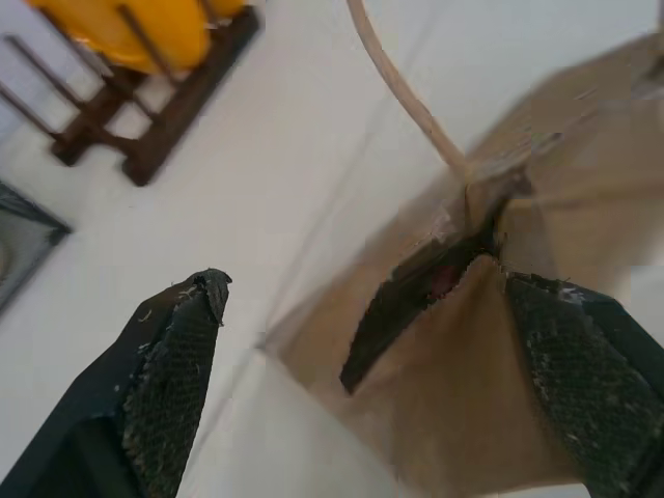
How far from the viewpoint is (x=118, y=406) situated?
5.7 centimetres

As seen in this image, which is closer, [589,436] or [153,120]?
[589,436]

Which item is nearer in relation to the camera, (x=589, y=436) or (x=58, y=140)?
(x=589, y=436)

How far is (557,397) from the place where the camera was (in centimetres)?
7.9

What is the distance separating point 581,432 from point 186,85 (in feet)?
1.181

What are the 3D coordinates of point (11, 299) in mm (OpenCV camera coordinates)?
(-251, 37, 317)

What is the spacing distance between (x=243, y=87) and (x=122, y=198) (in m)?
0.136

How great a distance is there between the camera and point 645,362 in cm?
6.2

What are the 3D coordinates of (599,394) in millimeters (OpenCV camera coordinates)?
(45, 24, 68)

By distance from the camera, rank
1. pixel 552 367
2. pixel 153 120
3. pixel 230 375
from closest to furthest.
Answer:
pixel 552 367 < pixel 230 375 < pixel 153 120

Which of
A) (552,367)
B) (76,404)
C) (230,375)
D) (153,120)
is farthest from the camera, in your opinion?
(153,120)

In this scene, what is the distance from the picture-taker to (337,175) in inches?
10.75

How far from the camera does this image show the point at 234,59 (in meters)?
0.365

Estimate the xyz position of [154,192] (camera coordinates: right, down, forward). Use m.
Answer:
(-0.140, -0.047, 0.320)

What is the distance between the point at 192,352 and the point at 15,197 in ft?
1.167

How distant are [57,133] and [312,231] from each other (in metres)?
0.279

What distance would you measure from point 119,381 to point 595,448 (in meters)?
0.079

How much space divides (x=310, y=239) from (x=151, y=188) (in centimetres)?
15.2

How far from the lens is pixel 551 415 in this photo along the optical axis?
81 mm

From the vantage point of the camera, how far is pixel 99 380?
0.061 metres

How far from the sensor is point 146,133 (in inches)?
12.99

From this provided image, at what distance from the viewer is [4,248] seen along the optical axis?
1.111 feet

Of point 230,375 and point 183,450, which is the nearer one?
point 183,450
